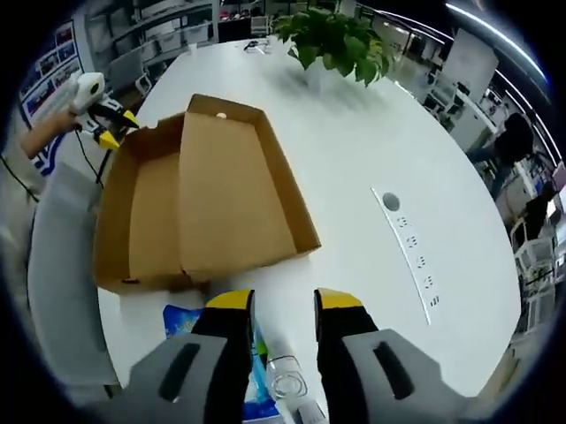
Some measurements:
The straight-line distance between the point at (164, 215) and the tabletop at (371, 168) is 16.1 inches.
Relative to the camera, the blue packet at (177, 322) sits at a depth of 6.5 inches.
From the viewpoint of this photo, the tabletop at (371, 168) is 13.9 inches away.
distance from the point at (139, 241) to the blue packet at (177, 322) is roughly 6.6 inches
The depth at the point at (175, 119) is 11.1 inches.
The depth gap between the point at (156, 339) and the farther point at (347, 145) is 8.1 inches.
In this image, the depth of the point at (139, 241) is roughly 9.7 inches.
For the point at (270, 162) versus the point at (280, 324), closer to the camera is the point at (280, 324).
